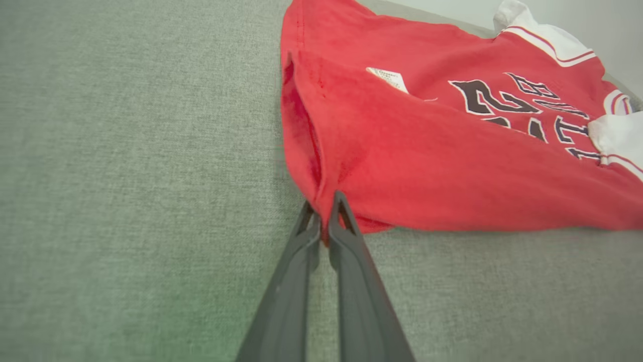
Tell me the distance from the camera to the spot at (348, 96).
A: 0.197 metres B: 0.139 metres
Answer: B: 0.139 metres
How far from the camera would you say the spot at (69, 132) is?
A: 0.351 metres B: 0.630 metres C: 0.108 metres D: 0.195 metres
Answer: C: 0.108 metres
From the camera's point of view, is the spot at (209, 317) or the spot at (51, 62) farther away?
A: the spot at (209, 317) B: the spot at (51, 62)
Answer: B: the spot at (51, 62)
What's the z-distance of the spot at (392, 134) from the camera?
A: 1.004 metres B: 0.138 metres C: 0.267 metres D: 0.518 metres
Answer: B: 0.138 metres
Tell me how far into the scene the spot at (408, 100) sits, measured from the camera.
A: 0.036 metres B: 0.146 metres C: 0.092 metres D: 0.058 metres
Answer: B: 0.146 metres
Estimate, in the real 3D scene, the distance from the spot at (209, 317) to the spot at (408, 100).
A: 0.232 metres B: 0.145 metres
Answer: B: 0.145 metres
